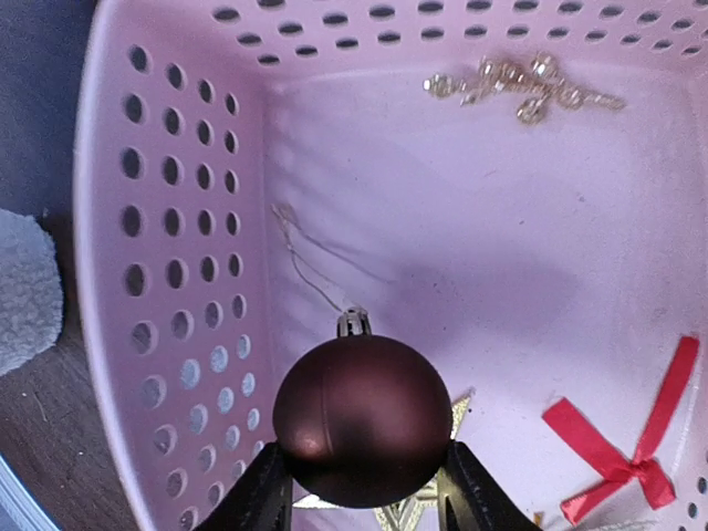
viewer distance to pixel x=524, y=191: 126 mm
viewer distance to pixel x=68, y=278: 180 mm
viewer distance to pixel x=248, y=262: 135 mm
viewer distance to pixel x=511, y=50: 118 mm
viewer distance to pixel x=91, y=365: 181 mm
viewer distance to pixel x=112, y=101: 73 mm
